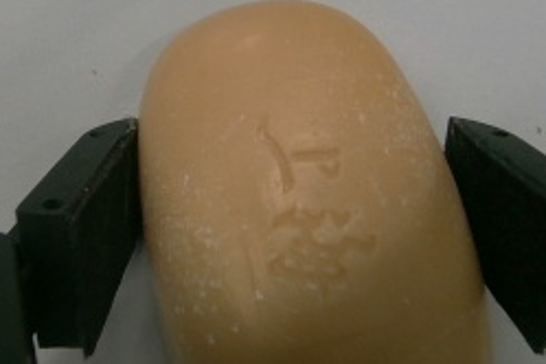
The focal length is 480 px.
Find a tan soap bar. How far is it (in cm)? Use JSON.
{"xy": [316, 273], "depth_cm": 6.6}
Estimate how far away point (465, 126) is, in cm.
8.9
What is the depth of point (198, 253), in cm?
7.0
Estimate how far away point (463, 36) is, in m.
0.120
